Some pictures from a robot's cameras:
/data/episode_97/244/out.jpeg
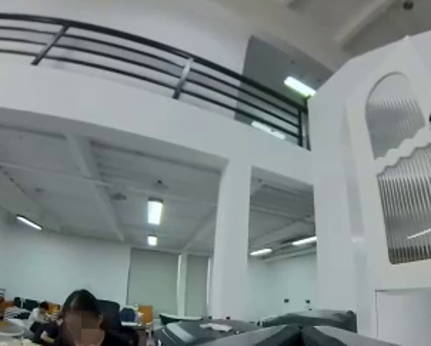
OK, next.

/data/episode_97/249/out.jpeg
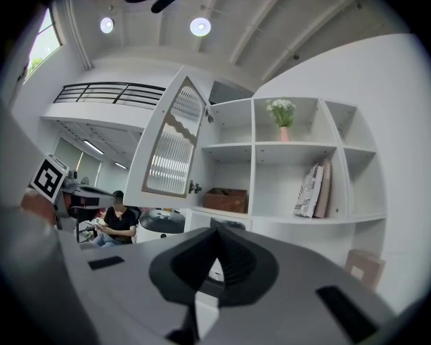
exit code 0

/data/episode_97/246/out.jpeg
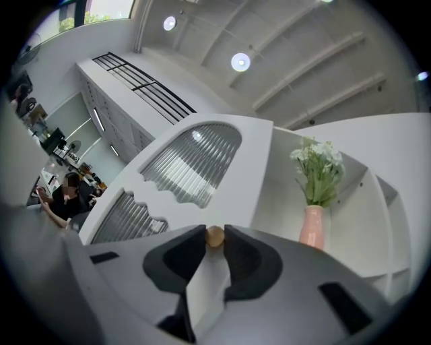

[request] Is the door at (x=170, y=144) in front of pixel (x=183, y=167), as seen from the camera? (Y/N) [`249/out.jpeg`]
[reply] Y.
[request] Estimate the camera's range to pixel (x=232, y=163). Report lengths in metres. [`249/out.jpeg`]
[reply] 0.70 m.
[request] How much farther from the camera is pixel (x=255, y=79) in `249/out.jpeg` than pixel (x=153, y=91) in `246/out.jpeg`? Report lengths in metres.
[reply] 1.55 m.
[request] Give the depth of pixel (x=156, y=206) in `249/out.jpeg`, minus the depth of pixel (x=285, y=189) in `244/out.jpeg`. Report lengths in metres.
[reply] -2.20 m.
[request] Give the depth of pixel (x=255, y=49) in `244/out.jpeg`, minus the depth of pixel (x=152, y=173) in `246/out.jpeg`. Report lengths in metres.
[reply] 3.55 m.
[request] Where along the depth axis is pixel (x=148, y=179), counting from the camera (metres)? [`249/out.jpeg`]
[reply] 0.30 m.
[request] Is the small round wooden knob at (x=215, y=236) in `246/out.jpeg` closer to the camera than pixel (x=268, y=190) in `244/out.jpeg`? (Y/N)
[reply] Y.
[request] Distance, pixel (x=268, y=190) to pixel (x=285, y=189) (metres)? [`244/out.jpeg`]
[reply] 0.36 m.
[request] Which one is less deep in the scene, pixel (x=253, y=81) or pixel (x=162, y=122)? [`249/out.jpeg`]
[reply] Pixel (x=162, y=122).
